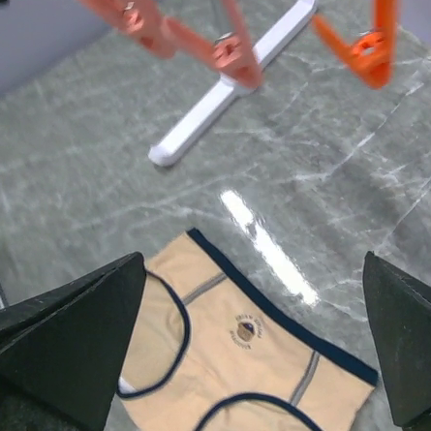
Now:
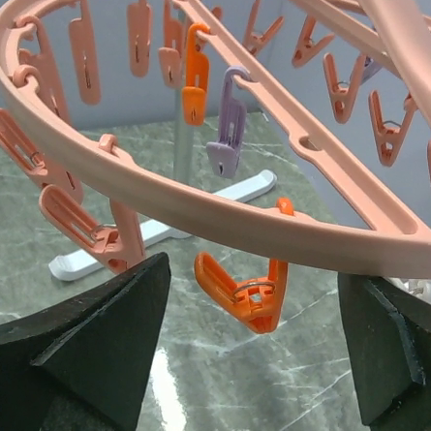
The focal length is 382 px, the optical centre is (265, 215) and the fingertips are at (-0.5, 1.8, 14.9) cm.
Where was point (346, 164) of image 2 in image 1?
out of view
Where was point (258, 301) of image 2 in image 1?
[371, 52]
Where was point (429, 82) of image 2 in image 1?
out of view
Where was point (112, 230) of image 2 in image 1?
[227, 43]
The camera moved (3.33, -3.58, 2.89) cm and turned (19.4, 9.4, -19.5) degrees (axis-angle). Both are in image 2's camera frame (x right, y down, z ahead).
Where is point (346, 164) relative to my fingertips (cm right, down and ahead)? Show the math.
In image 1: out of view, so can't triangulate
Depth by eye ≈ 13.6 cm
Right of the camera = (x - centre x) · depth / focal length = (346 - 265) · 13.6 / 382 = 2.9 cm
Down from the camera = (y - centre y) · depth / focal length = (164 - 215) · 13.6 / 382 = -1.8 cm
From the fingertips = (right, down, depth) - fingertips = (2.9, -1.8, 13.6) - (-0.5, 1.8, 14.9) = (3.4, -3.6, -1.3) cm
If I closed now, would that point be between the fingertips? no
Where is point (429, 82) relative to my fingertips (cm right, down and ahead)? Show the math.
In image 1: out of view, so can't triangulate
Depth by eye ≈ 14.6 cm
Right of the camera = (x - centre x) · depth / focal length = (429 - 265) · 14.6 / 382 = 6.3 cm
Down from the camera = (y - centre y) · depth / focal length = (82 - 215) · 14.6 / 382 = -5.1 cm
From the fingertips = (right, down, depth) - fingertips = (6.3, -5.1, 14.6) - (-0.5, 1.8, 14.9) = (6.8, -6.9, -0.3) cm
If I closed now, would that point be between the fingertips? no
